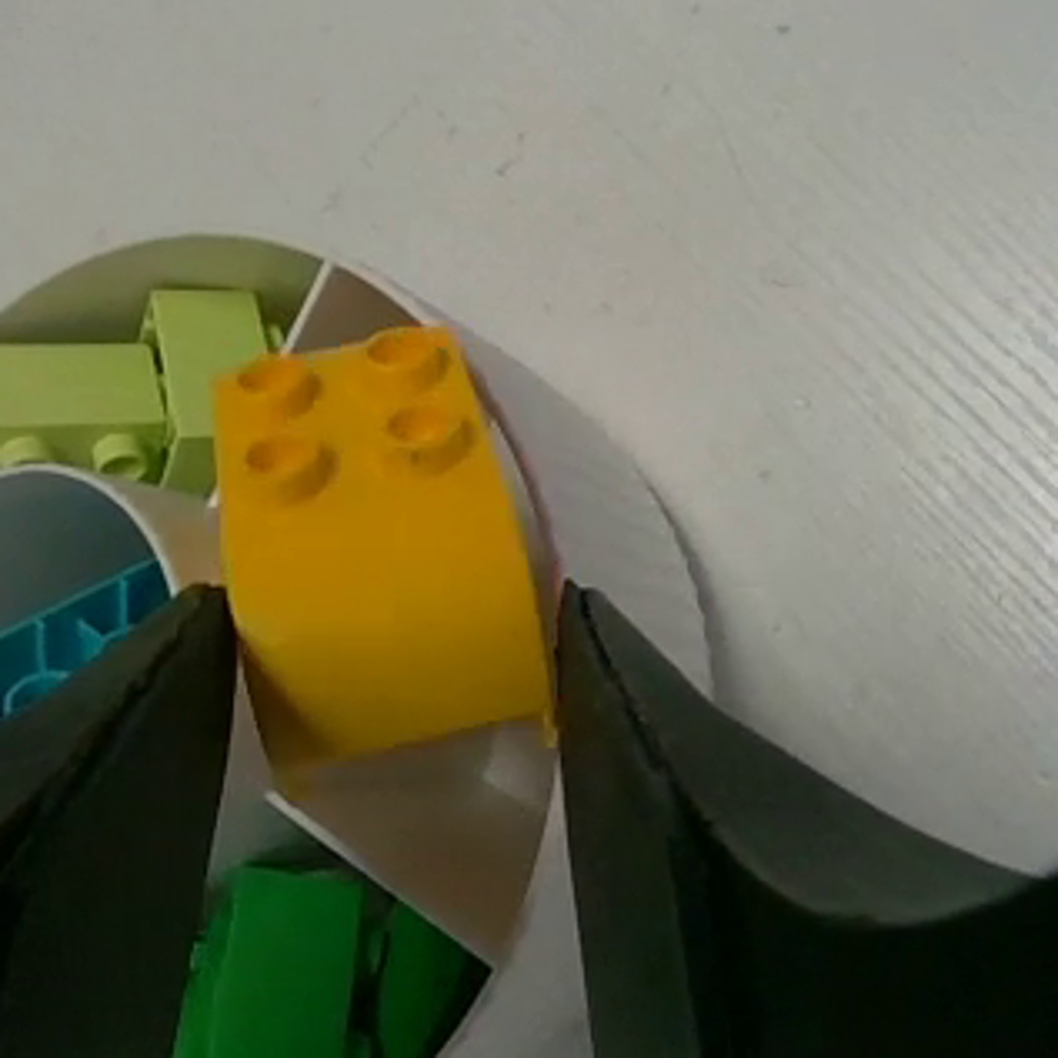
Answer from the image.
**Question:** When the green lego seen at <81, 405> is spotted after the orange lego seen at <375, 555> during a straight side-to-side glance across the photo, toward which side, right or left, is the glance moving?
**Answer:** Left.

**Question:** Advising a photographer using on-camera flash on two matching objects: which risks being underexposed, the orange lego seen at <375, 555> or the green lego seen at <81, 405>?
**Answer:** The green lego.

**Question:** In a camera frame with z pointing forward, is the z-offset from the green lego seen at <81, 405> to the orange lego seen at <375, 555> positive or negative?
**Answer:** Negative.

**Question:** If the arm must stay on the far side of the green lego seen at <81, 405> from the orange lego seen at <375, 555>, which side of the green lego seen at <81, 405> should it be on, right or left?
**Answer:** Left.

